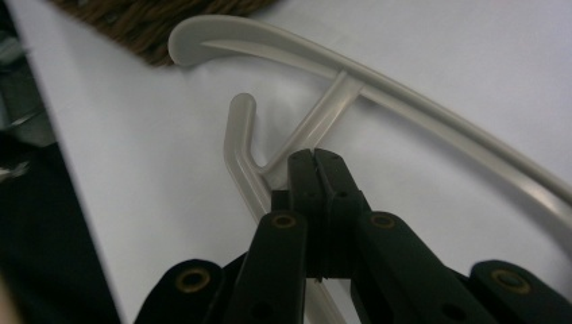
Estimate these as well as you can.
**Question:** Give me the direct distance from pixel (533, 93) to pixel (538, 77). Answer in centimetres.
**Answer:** It's about 0.6 cm.

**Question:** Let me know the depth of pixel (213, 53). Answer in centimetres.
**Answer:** It's about 12.9 cm away.

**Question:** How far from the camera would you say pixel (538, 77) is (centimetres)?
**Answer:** About 10.5 cm.

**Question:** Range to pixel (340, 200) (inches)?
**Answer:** Somewhere near 2.8 in.

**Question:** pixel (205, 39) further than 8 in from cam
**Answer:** no

